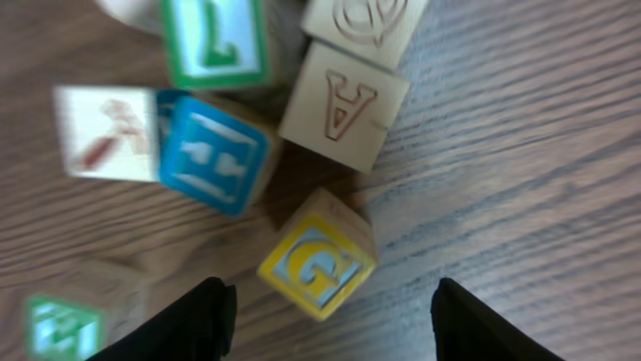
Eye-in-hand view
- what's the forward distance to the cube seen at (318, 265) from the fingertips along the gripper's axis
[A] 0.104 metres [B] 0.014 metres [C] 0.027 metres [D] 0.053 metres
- B
